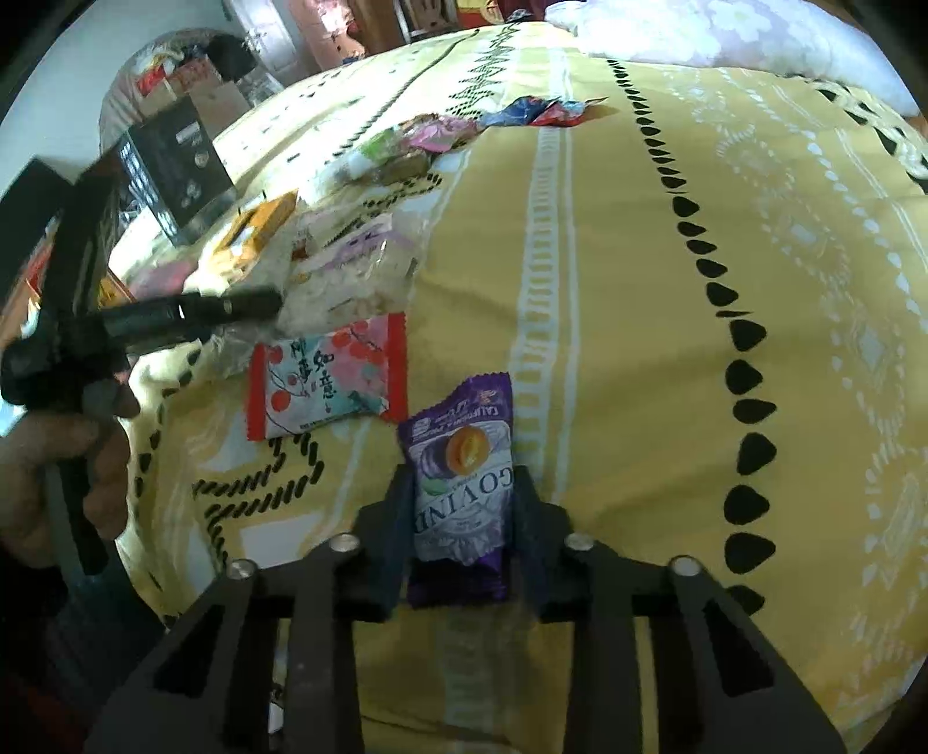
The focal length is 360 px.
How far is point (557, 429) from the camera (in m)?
0.123
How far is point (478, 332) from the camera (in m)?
0.152
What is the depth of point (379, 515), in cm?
9.3
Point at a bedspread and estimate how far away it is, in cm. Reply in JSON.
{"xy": [694, 281], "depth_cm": 13.9}
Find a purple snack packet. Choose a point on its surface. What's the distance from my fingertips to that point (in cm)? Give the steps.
Where the fingertips would meet: pixel (466, 484), depth ≈ 12.9 cm
Purple snack packet: pixel (456, 443), depth ≈ 11.5 cm
Ahead = object depth - fingertip depth = 11.5 - 12.9 = -1.4 cm
Right of the fingertips ≈ -0.4 cm
Down from the fingertips ≈ -1.8 cm
Straight-line distance = √(ahead² + right² + down²) = √((-1.4)² + (-0.4)² + (-1.8)²) = 2.3 cm
